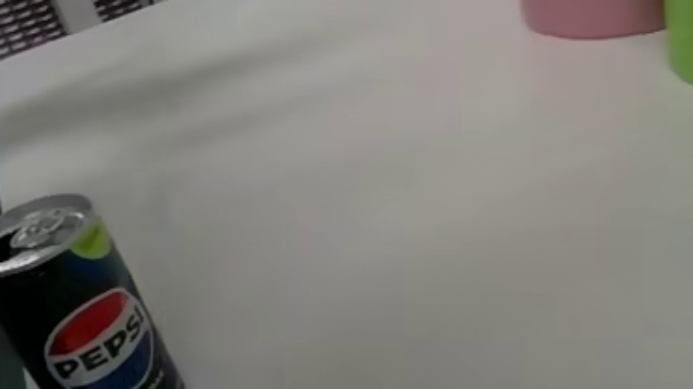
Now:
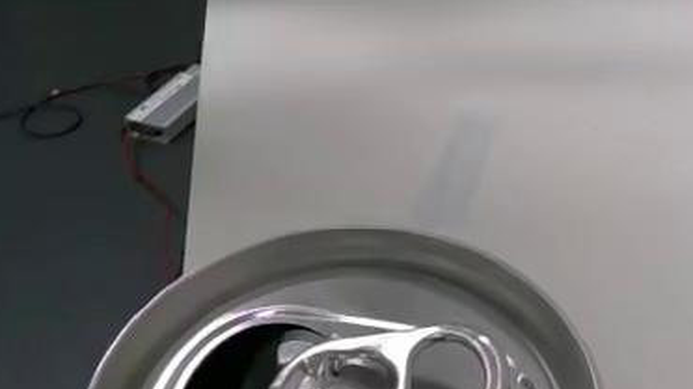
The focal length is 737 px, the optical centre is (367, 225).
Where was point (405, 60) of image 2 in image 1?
[129, 151]
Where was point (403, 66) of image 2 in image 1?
[128, 155]
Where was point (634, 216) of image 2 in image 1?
[254, 192]
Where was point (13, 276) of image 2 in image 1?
out of view
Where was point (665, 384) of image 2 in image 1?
[259, 257]
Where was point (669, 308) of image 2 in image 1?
[266, 226]
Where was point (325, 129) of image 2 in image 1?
hidden
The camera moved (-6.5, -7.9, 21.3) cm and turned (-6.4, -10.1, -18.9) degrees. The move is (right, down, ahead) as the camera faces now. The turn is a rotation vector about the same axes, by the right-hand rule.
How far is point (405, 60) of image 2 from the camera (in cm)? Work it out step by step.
Same point in image 1: (129, 151)
Lens distortion: small
Without the rotation = (129, 151) rotated by (6.4, 10.1, 18.9) degrees = (309, 20)
Disparity in x = 309 - 405 = -96 px
Pixels from centre = 309 - 367 = -58 px
Depth = (focal length · move right - pixels from centre · move ahead) / disparity = (737 · (-6.5) - (-58) · 21.3) / (-96) = (-4790.5 - (-1235.4)) / (-96) = -3555.1 / (-96) = 37.0 cm
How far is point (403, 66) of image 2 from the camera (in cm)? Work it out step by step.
Same point in image 1: (128, 155)
Lens distortion: small
Without the rotation = (128, 155) rotated by (6.4, 10.1, 18.9) degrees = (307, 24)
Disparity in x = 307 - 403 = -96 px
Pixels from centre = 307 - 367 = -60 px
Depth = (focal length · move right - pixels from centre · move ahead) / disparity = (737 · (-6.5) - (-60) · 21.3) / (-96) = (-4790.5 - (-1278)) / (-96) = -3512.5 / (-96) = 36.6 cm
